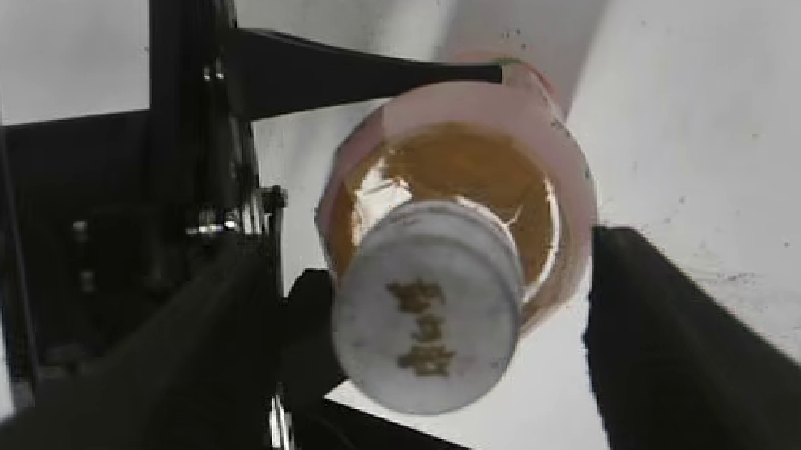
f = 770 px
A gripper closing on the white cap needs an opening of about 3 cm.
